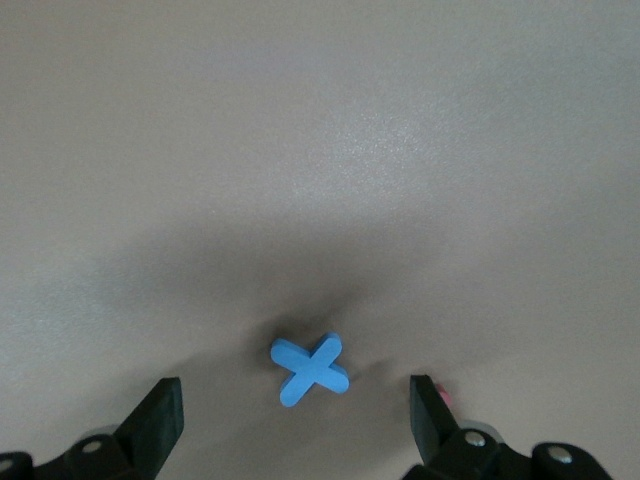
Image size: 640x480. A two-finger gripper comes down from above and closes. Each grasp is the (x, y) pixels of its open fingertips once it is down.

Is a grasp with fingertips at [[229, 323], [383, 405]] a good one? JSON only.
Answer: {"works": true}

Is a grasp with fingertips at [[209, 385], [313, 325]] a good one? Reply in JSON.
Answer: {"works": false, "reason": "slips"}

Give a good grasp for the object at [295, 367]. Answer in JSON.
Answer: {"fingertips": [[254, 383], [366, 346]]}

